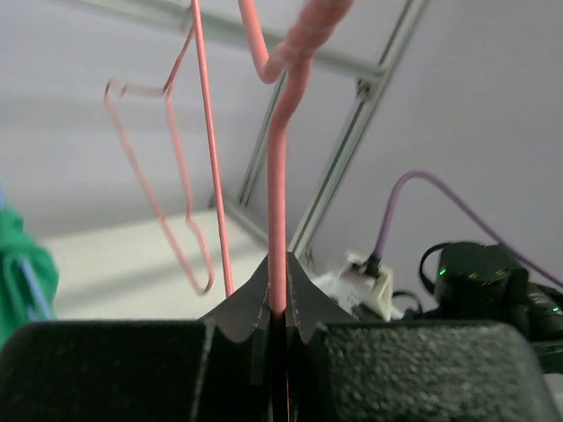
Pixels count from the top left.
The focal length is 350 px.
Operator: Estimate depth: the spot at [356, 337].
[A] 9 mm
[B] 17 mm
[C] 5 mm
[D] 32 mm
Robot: [D] 32 mm
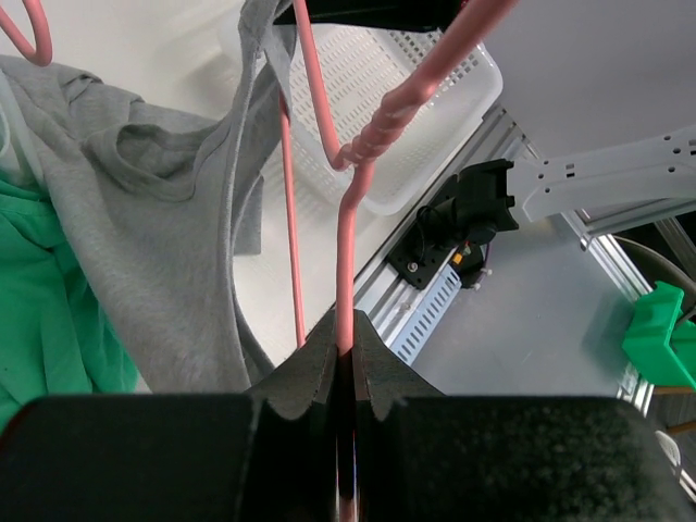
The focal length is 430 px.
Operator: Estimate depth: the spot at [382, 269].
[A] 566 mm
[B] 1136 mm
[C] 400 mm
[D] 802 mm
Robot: [A] 566 mm
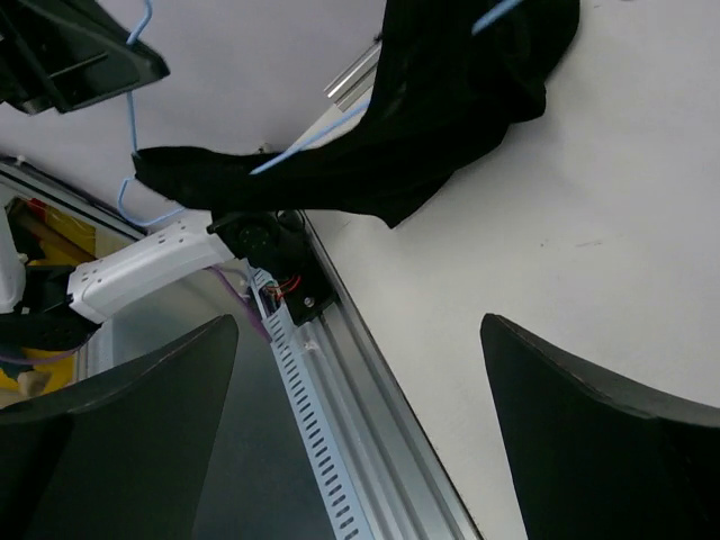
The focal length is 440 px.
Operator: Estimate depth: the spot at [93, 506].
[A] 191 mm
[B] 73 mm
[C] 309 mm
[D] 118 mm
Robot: [B] 73 mm
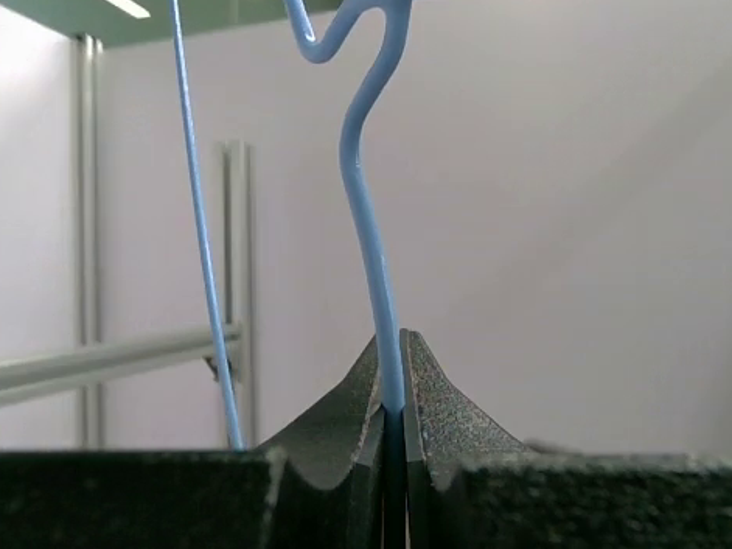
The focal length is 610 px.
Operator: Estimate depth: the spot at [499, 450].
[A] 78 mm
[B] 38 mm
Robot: [A] 78 mm
